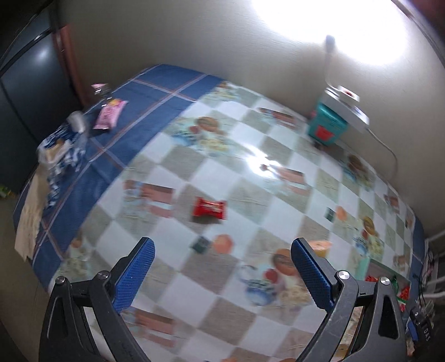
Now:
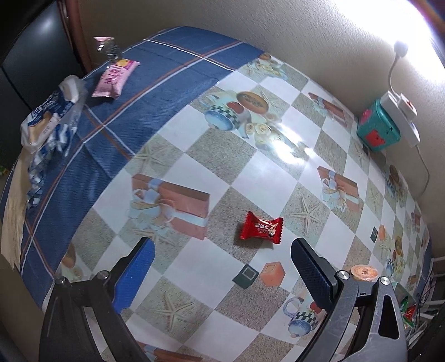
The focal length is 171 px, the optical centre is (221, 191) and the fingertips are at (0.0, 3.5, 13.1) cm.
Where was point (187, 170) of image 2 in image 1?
[159, 175]
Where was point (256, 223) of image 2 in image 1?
[203, 203]
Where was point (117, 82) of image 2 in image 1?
[112, 117]
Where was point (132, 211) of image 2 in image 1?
[123, 203]
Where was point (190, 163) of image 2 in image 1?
[161, 170]
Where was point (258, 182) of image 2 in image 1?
[208, 178]
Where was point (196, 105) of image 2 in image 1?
[166, 132]
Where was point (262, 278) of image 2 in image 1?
[215, 246]
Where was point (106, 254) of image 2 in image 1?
[105, 233]
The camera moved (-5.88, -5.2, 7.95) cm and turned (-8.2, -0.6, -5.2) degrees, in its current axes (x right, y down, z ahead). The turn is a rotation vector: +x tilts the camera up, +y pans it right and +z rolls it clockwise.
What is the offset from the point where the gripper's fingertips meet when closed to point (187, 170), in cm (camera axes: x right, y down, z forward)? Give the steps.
Same point in image 1: (159, 175)
Lens distortion: small
With the camera's turn undone = (159, 175) rotated by (8.2, 0.6, 5.2) degrees = (162, 144)
Parallax in y = 144 − 170 = -26 px
Pixels from centre = 144 − 191 = -47 px
Depth = (focal length × move down − pixels from centre × move ahead) / parallax = (171 × (-5.2) − (-47) × 7.95) / (-26) = (-889.2 − (-373.65)) / (-26) = -515.55 / (-26) = 19.8 cm
Right of the camera ≈ -4.1 cm
Down from the camera ≈ -2.4 cm
From the fingertips = (right, down, depth) − fingertips = (-4.1, -2.4, 19.8) − (0.0, 3.5, 13.1) = (-4.1, -5.9, 6.7) cm
Between the fingers? no
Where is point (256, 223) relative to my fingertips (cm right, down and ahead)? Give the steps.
Same point in image 1: (203, 203)
Lens distortion: small
With the camera's turn undone = (203, 203) rotated by (8.2, 0.6, 5.2) degrees = (205, 177)
Parallax in x = 205 − 256 = -51 px
Pixels from centre = 205 − 221 = -16 px
Depth = (focal length × move right − pixels from centre × move ahead) / parallax = (171 × (-5.88) − (-16) × 7.95) / (-51) = (-1005.48 − (-127.2)) / (-51) = -878.28 / (-51) = 17.2 cm
Right of the camera = (x − centre x) × depth / focal length = (256 − 221) × 17.2 / 171 = 3.5 cm
Down from the camera = (y − centre y) × depth / focal length = (223 − 191) × 17.2 / 171 = 3.2 cm
From the fingertips = (right, down, depth) − fingertips = (3.5, 3.2, 17.2) − (0.0, 3.5, 13.1) = (3.5, -0.3, 4.1) cm
Between the fingers? no
